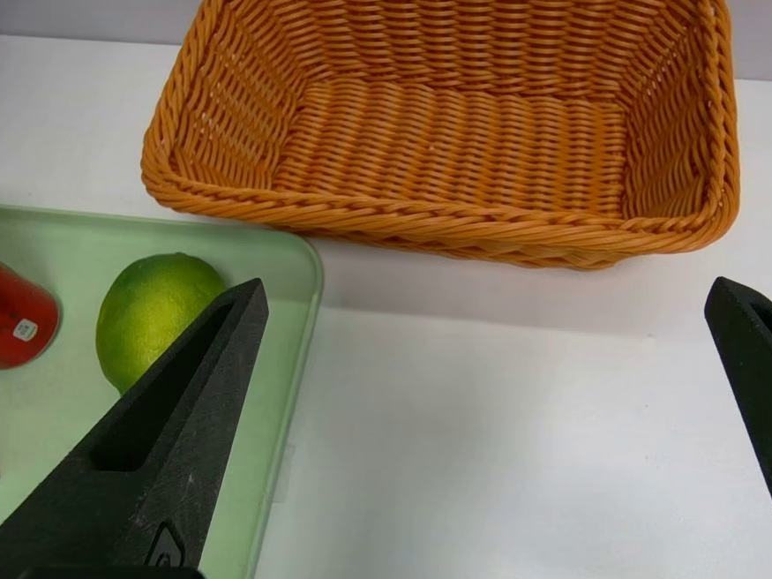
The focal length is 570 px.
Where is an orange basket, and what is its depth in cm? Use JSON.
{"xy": [448, 213], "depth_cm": 26.8}
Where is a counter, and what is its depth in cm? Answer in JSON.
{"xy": [536, 493], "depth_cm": 29.8}
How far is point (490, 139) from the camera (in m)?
0.38
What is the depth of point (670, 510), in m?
0.29
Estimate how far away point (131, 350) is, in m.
0.28
